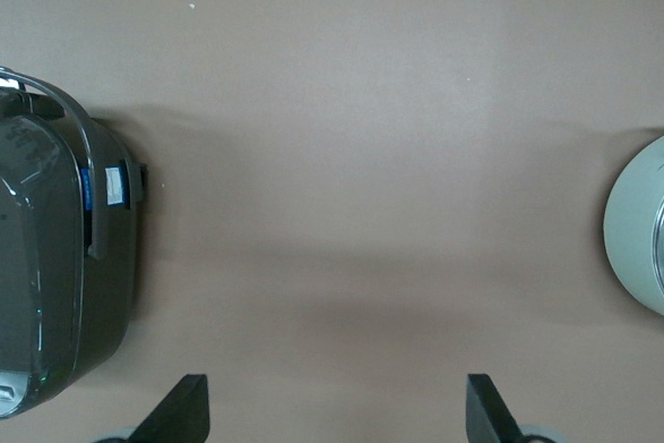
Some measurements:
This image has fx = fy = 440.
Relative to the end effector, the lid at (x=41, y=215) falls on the left.
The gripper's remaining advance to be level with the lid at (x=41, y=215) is 11 inches.
